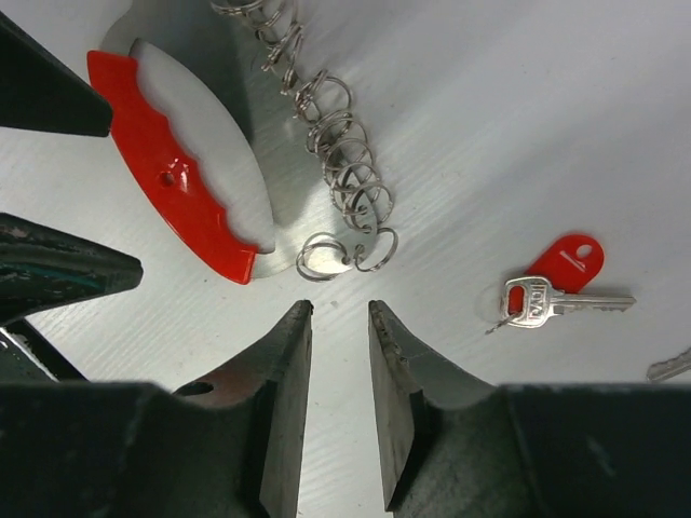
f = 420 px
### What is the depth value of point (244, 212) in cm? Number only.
19.1

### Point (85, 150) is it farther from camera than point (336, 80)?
Yes

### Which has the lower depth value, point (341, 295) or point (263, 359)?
point (263, 359)

